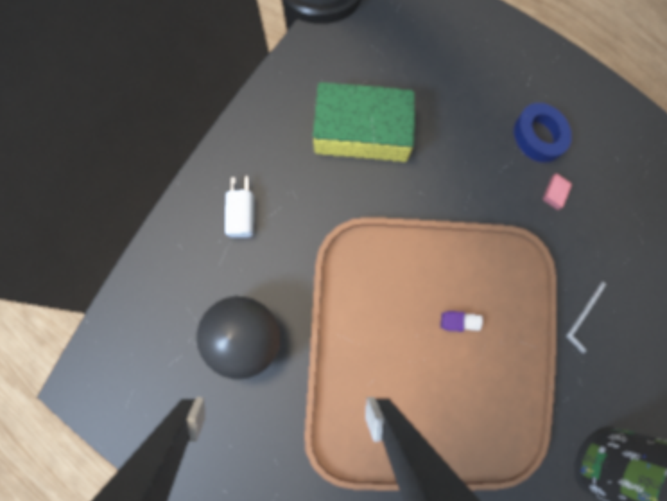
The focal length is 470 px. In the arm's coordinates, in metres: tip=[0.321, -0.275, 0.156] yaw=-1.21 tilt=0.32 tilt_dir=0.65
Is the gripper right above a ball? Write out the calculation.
Ball: pixel (237, 338)
Where the gripper would land: (314, 369)
Offset right in the picture ≈ -0.053 m
Offset up in the picture ≈ 0.025 m
Picture right, in the arm's axes = (cos(yaw), sin(yaw)) = (cos(-1.21), sin(-1.21)) = (0.353, -0.936)
Picture up, in the arm's axes = (-sin(yaw), cos(yaw)) = (0.936, 0.353)
Move = offset right × picture right + offset up × picture up = -0.053 × (0.353, -0.936) + 0.025 × (0.936, 0.353) = (0.005, 0.058) m
Target = tip + move = (0.321, -0.275) + (0.005, 0.058) = (0.326, -0.217) m
Distance to move = √(0.005² + 0.058²) = 0.058 m
Lined up (within 0.02 m)? 0.058 ≥ 0.02, so no
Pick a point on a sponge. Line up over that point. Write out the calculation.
Sponge: pixel (364, 121)
Where the gripper would land: (314, 369)
Offset right in the picture ≈ 0.049 m
Offset up in the picture ≈ 0.206 m
Picture right, in the arm's axes = (cos(yaw), sin(yaw)) = (cos(-1.21), sin(-1.21)) = (0.353, -0.936)
Picture up, in the arm's axes = (-sin(yaw), cos(yaw)) = (0.936, 0.353)
Move = offset right × picture right + offset up × picture up = 0.049 × (0.353, -0.936) + 0.206 × (0.936, 0.353) = (0.210, 0.027) m
Target = tip + move = (0.321, -0.275) + (0.210, 0.027) = (0.531, -0.248) m
Distance to move = √(0.210² + 0.027²) = 0.212 m
Lined up already (within 0.02 m)? 0.212 ≥ 0.02, so no
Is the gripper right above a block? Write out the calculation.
Block: pixel (556, 191)
Where the gripper would land: (314, 369)
Offset right in the picture ≈ 0.233 m
Offset up in the picture ≈ 0.153 m
Picture right, in the arm's axes = (cos(yaw), sin(yaw)) = (cos(-1.21), sin(-1.21)) = (0.353, -0.936)
Picture up, in the arm's axes = (-sin(yaw), cos(yaw)) = (0.936, 0.353)
Move = offset right × picture right + offset up × picture up = 0.233 × (0.353, -0.936) + 0.153 × (0.936, 0.353) = (0.225, -0.164) m
Target = tip + move = (0.321, -0.275) + (0.225, -0.164) = (0.546, -0.439) m
Distance to move = √(0.225² + (-0.164)²) = 0.278 m
Lined up (within 0.02 m)? 0.278 ≥ 0.02, so no
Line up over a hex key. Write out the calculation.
Hex key: pixel (581, 320)
Where the gripper would land: (314, 369)
Offset right in the picture ≈ 0.249 m
Offset up in the picture ≈ 0.032 m
Picture right, in the arm's axes = (cos(yaw), sin(yaw)) = (cos(-1.21), sin(-1.21)) = (0.353, -0.936)
Picture up, in the arm's axes = (-sin(yaw), cos(yaw)) = (0.936, 0.353)
Move = offset right × picture right + offset up × picture up = 0.249 × (0.353, -0.936) + 0.032 × (0.936, 0.353) = (0.118, -0.222) m
Target = tip + move = (0.321, -0.275) + (0.118, -0.222) = (0.439, -0.497) m
Distance to move = √(0.118² + (-0.222)²) = 0.251 m
Lined up already (within 0.02 m)? 0.251 ≥ 0.02, so no
